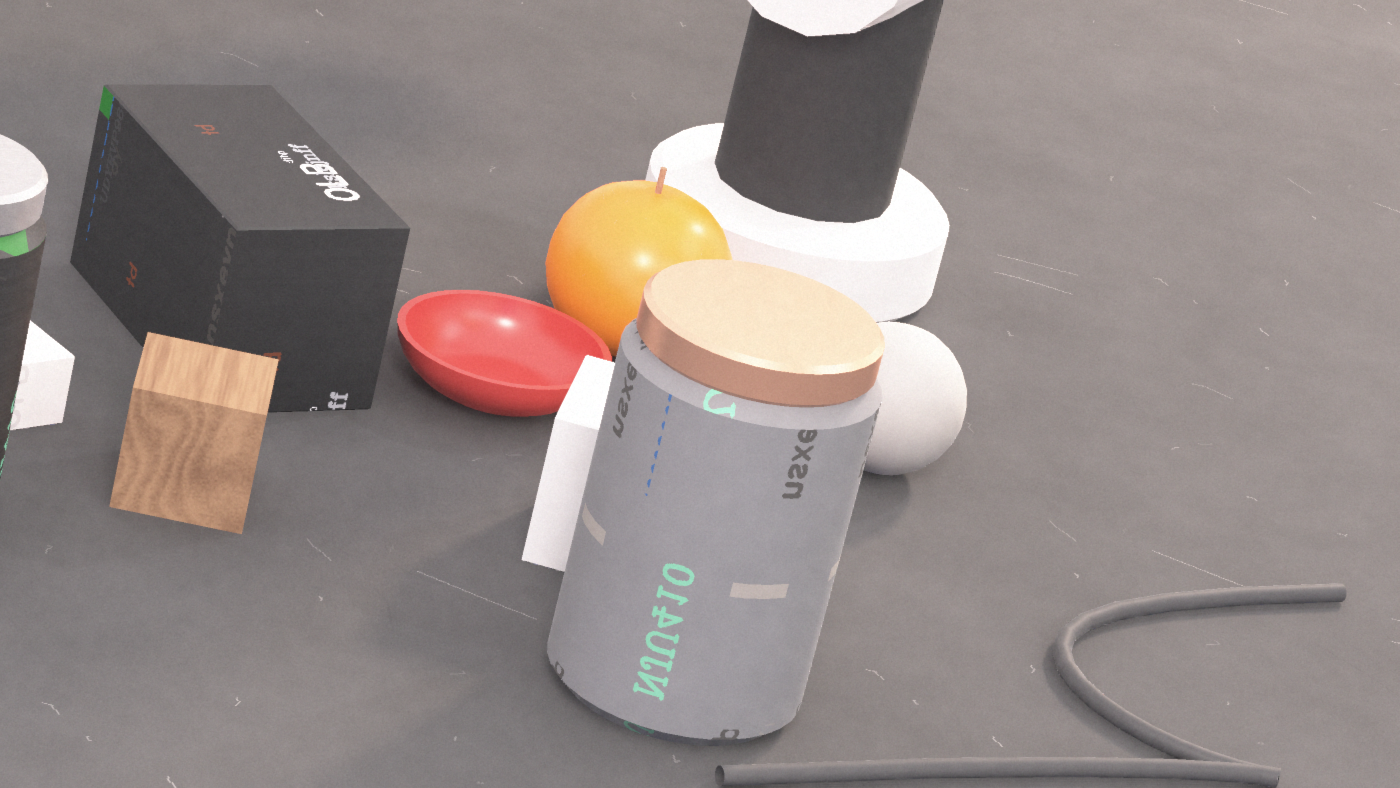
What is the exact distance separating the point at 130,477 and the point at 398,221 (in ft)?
0.500

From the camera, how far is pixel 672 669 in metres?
1.655

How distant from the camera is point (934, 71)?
7.519 ft

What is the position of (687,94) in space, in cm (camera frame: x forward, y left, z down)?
(219.8, 0.5, -12.8)

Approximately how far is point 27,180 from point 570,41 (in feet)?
2.013

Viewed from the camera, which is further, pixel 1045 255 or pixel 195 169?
pixel 1045 255

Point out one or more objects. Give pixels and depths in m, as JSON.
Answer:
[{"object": "jar", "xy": [717, 502], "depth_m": 1.630}]

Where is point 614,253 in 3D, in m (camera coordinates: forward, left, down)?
(1.899, 0.032, -0.052)

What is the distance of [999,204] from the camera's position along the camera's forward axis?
2164mm

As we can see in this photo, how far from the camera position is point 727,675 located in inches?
65.25

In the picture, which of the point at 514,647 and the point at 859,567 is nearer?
the point at 514,647

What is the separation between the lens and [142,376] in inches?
67.84

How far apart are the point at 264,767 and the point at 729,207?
46.9 centimetres

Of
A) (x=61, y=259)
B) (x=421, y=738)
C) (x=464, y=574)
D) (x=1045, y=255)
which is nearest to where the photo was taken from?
(x=421, y=738)

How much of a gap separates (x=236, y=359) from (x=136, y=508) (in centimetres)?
6.3

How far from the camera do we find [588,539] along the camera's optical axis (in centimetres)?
166.4

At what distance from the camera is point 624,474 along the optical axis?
5.394 ft

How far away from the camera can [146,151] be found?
184.2 cm
